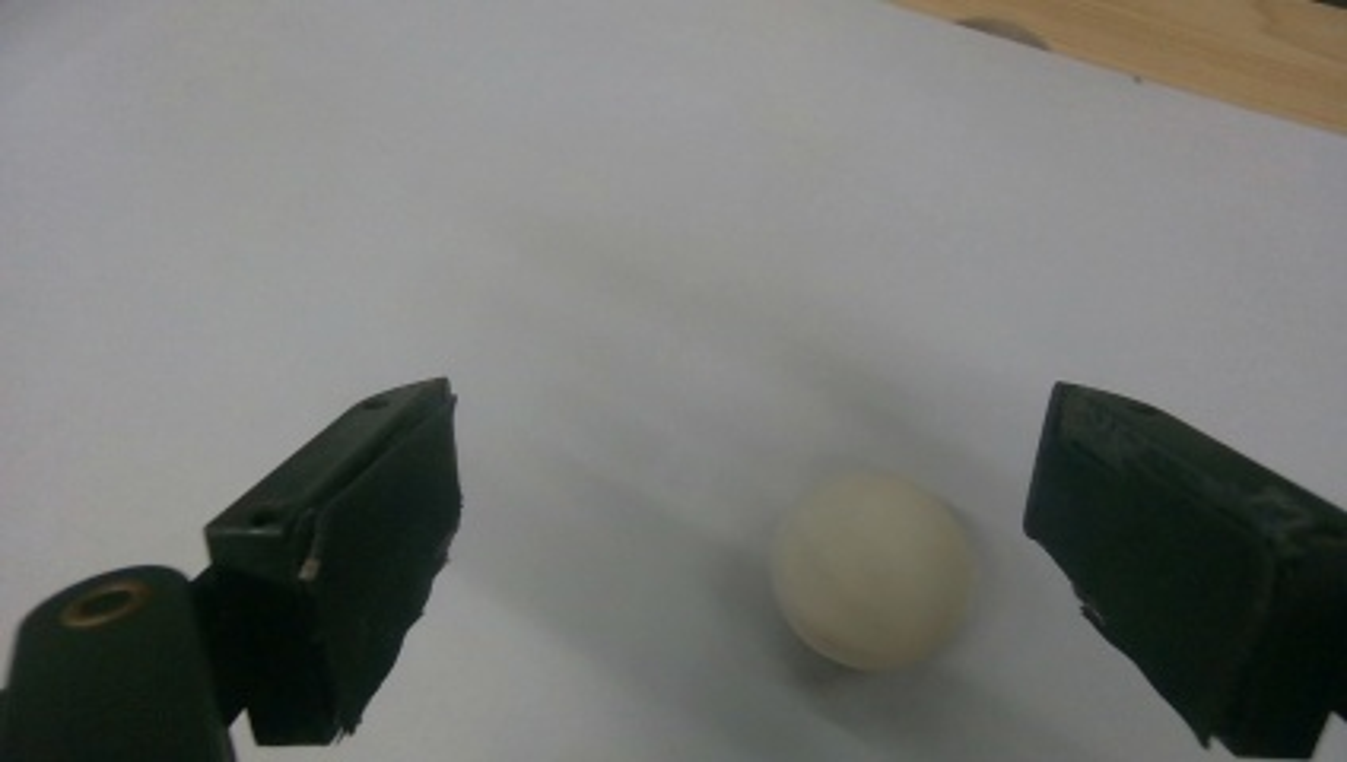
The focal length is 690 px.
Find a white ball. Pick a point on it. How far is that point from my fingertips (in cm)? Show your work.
Where the fingertips would meet: at (726, 420), depth: about 11.2 cm
White ball: at (872, 557), depth: about 12.9 cm
Ahead = object depth - fingertip depth = 12.9 - 11.2 = 1.7 cm
Right of the fingertips: about 2.9 cm
Down from the fingertips: about 2.7 cm
Distance = sqrt(ahead^2 + right^2 + down^2) = sqrt(1.7^2 + 2.9^2 + 2.7^2) = 4.3 cm
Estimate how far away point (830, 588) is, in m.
0.132
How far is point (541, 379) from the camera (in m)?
0.192
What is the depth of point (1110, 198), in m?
0.210
